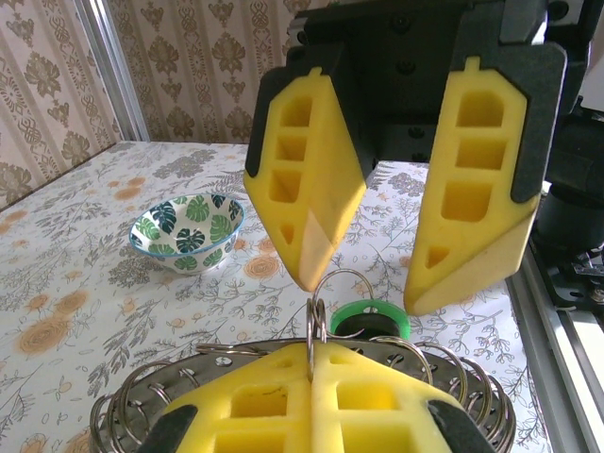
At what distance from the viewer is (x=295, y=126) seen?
0.371ft

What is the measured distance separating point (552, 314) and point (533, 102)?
0.317 metres

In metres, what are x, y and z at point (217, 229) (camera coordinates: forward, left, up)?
(0.447, 0.106, -0.003)

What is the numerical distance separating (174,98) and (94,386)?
2.064 ft

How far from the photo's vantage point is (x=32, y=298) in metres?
0.394

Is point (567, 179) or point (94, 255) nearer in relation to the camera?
point (567, 179)

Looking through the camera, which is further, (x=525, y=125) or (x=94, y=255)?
(x=94, y=255)

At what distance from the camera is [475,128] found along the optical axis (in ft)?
0.298

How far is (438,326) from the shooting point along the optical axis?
12.92 inches

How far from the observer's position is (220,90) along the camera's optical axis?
0.735 m

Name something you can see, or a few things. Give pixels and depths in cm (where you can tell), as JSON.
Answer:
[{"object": "wide flat grey ring", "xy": [132, 401]}, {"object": "leaf-patterned bowl", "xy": [186, 229], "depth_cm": 44.8}, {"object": "keyring", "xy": [321, 316]}, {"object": "green-headed key", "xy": [370, 317]}]

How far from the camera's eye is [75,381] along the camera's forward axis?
305mm

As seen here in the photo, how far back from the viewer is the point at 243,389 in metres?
0.072

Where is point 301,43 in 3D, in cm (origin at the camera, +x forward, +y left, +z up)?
(13.1, 0.1, 6.5)

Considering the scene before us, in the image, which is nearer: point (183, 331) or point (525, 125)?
point (525, 125)

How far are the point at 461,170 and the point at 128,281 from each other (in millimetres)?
401

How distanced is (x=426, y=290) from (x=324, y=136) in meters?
0.054

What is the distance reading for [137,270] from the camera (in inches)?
16.62
